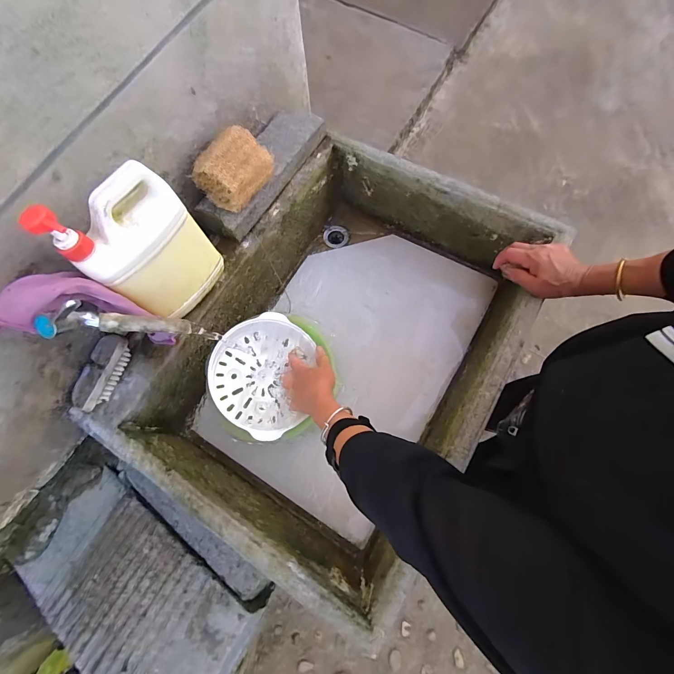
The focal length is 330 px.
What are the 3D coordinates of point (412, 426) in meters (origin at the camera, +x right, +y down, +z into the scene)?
(0.146, 0.172, 0.626)

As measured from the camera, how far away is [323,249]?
77.4cm

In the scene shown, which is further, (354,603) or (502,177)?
(502,177)

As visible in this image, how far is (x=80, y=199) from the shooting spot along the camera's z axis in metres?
0.402

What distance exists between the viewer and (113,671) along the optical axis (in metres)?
0.481

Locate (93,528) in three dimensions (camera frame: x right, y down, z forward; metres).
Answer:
(-0.435, 0.342, 0.581)

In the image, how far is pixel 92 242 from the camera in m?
0.381

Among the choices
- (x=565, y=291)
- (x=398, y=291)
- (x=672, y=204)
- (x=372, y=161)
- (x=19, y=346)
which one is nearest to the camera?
(x=19, y=346)

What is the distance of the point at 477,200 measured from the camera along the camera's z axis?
1.980 feet

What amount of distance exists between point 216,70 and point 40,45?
9.50 inches

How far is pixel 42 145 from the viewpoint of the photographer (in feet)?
1.114

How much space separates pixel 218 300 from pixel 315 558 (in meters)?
0.444

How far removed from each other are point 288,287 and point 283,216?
165 millimetres

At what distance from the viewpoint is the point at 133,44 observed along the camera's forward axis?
1.209 ft

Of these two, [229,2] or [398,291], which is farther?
[398,291]

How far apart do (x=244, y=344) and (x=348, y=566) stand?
41.7cm

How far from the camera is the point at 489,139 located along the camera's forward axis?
163.8 centimetres

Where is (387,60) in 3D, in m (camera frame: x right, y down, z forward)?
(0.261, -1.414, 1.667)

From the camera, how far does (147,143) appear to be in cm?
44.5

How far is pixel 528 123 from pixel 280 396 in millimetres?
1912

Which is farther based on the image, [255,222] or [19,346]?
[255,222]

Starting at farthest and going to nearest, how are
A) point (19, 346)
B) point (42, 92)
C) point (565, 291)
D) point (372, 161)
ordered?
1. point (372, 161)
2. point (565, 291)
3. point (19, 346)
4. point (42, 92)

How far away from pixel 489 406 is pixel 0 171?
62.9cm
